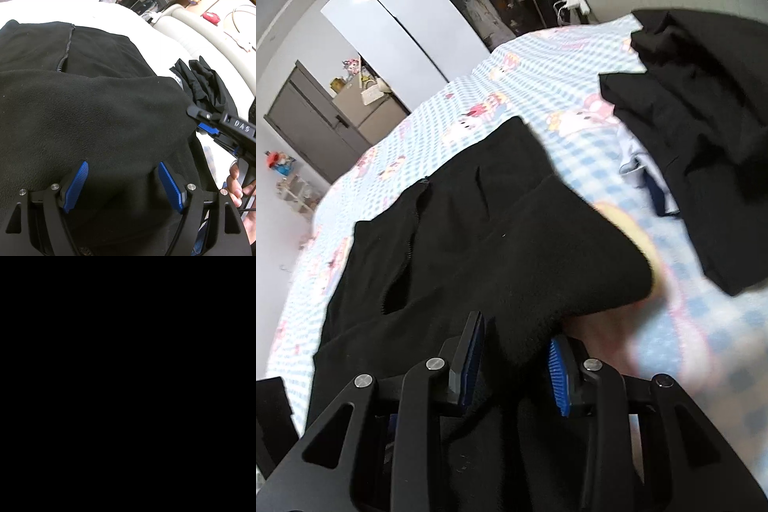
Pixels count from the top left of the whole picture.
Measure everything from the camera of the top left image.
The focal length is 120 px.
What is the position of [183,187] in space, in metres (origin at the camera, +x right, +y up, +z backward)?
(0.040, -0.042, -0.071)

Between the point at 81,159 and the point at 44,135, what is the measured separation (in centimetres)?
4.7

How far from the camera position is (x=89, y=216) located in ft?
0.310

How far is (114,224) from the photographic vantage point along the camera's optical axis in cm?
9.9

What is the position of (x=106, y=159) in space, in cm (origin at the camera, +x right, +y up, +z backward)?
(-2.4, -3.4, -12.6)

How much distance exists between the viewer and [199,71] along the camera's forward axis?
1.073 ft

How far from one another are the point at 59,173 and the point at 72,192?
3.6 centimetres

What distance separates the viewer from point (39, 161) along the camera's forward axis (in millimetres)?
90

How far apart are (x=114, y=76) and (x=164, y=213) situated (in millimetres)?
221

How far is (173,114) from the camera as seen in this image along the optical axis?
0.178 metres

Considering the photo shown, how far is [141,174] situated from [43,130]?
0.390 ft

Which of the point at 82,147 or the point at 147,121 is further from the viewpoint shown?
the point at 147,121

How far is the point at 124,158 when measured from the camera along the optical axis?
0.442 feet

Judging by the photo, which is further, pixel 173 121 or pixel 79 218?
pixel 173 121

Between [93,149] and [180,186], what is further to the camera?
[93,149]

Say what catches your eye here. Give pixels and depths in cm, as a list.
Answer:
- black fleece zip jacket (86,110): 12.9 cm

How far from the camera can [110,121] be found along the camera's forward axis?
14.3 cm

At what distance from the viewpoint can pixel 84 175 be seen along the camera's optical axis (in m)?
0.098
